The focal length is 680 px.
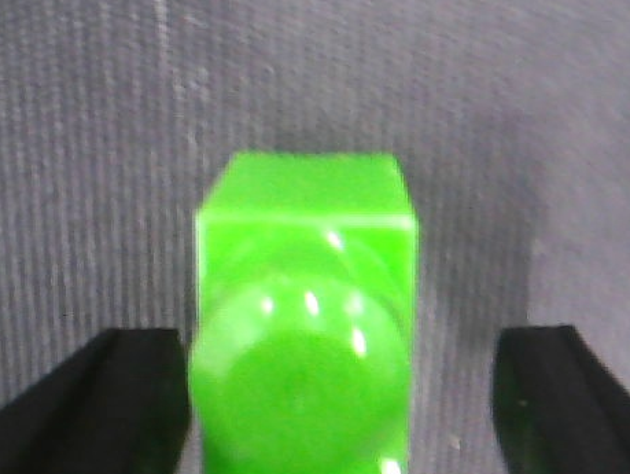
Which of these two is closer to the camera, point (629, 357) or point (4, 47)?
point (4, 47)

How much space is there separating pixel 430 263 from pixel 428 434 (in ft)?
0.12

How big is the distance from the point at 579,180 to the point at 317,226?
2.69 inches

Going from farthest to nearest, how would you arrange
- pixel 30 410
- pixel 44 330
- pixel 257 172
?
1. pixel 44 330
2. pixel 257 172
3. pixel 30 410

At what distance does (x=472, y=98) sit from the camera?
0.421 ft

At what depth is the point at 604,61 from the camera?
127mm

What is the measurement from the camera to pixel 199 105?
0.418 feet

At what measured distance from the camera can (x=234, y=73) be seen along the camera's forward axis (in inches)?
5.00

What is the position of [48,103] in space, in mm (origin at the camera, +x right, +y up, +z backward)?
(-49, 25, -126)

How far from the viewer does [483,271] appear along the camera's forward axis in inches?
5.31

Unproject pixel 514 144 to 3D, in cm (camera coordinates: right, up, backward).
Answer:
(3.9, 1.8, -13.2)

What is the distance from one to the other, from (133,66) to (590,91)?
0.285ft

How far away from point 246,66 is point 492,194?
54 mm

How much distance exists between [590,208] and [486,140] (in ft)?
0.09

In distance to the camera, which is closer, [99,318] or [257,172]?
[257,172]

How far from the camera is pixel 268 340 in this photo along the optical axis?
0.09m

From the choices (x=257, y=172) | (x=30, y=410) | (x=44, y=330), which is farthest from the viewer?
(x=44, y=330)

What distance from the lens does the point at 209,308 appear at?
0.09 metres

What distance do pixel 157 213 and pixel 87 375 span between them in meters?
0.04

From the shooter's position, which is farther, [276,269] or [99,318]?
[99,318]

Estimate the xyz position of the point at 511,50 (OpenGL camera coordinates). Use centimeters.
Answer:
(3.8, 3.6, -12.7)

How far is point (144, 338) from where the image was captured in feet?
0.34

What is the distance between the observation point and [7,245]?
0.13m
